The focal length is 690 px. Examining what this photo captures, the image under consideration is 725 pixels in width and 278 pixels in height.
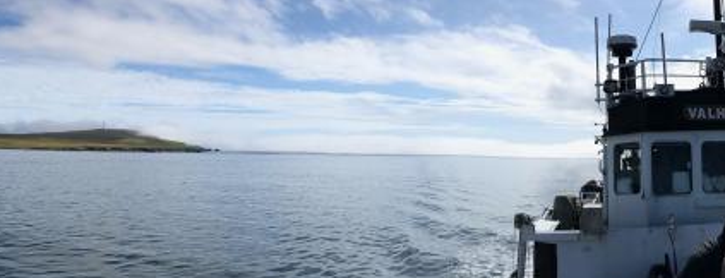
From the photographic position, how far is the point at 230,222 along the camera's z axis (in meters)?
40.1

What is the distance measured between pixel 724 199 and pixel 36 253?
77.0ft

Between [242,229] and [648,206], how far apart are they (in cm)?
2707

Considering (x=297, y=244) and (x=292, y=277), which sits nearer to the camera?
(x=292, y=277)

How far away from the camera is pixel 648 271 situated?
11.6 m

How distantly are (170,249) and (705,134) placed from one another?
2170 cm

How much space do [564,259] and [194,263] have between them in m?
17.4

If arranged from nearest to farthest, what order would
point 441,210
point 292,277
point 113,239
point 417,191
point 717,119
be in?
1. point 717,119
2. point 292,277
3. point 113,239
4. point 441,210
5. point 417,191

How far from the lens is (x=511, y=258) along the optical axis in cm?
3158

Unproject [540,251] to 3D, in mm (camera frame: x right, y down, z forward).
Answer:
(2986, 1896, 12099)

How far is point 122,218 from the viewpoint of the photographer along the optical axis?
39.2 metres

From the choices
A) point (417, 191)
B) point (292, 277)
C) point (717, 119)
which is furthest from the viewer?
point (417, 191)

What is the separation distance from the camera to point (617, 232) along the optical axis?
454 inches

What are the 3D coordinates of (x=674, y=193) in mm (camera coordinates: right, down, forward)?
(5590, 964, 13039)

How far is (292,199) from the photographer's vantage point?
194 ft

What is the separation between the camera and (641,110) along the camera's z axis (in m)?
13.0

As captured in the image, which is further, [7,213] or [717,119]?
[7,213]

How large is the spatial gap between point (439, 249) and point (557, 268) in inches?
872

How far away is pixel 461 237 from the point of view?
38.2 meters

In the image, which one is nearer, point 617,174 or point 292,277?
point 617,174

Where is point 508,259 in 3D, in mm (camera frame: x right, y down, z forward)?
(6296, 5281, 31188)

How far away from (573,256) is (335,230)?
27.4m

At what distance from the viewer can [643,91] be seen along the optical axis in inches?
522
